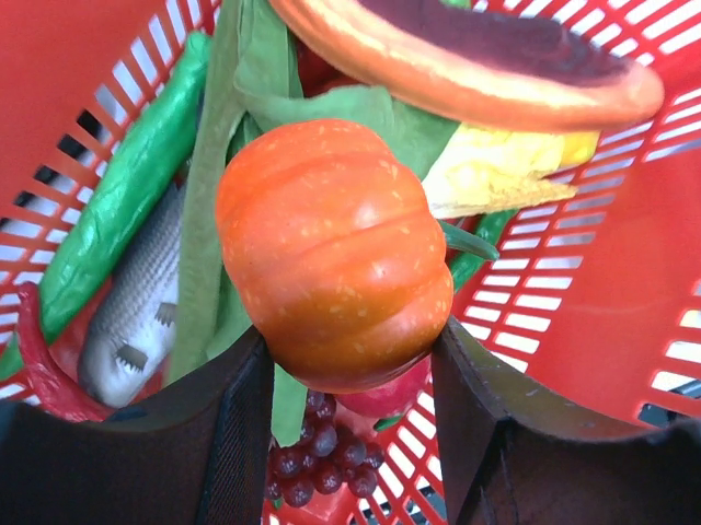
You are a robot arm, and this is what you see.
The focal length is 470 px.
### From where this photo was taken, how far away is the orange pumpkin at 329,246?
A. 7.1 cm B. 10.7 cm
B. 10.7 cm

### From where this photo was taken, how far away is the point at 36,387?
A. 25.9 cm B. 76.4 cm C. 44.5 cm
A. 25.9 cm

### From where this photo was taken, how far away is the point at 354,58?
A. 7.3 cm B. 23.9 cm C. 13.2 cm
B. 23.9 cm

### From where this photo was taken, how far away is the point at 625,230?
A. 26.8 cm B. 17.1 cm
A. 26.8 cm

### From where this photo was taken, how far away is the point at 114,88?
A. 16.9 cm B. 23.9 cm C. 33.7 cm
B. 23.9 cm

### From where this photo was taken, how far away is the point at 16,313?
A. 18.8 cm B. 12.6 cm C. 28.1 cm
C. 28.1 cm

